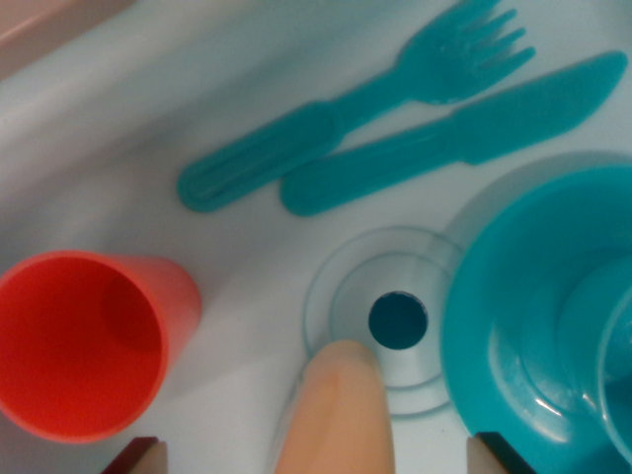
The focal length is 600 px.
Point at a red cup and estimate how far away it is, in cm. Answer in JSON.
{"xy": [84, 347], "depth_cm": 16.4}
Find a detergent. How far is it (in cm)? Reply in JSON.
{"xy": [336, 410], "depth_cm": 13.5}
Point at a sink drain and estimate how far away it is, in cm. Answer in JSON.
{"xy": [397, 321], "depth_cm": 18.3}
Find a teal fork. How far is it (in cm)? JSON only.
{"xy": [347, 104], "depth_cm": 17.6}
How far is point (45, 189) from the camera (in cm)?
16.3
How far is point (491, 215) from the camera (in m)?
0.180
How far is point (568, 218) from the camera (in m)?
0.171
